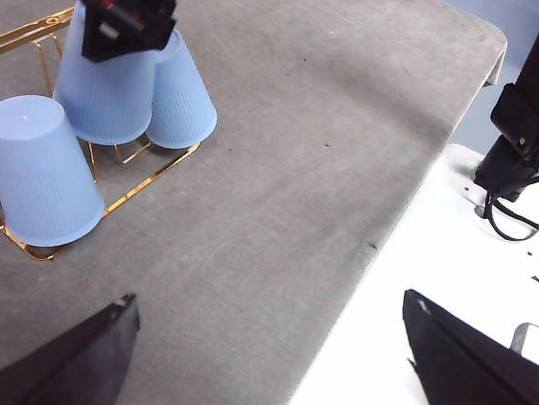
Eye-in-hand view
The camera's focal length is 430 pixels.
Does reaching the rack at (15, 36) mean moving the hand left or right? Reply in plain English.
Left, I think.
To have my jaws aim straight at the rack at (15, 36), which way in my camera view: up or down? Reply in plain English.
Go up to aim at the rack at (15, 36).
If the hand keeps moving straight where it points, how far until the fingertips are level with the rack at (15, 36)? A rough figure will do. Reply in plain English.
268mm along the approach axis.
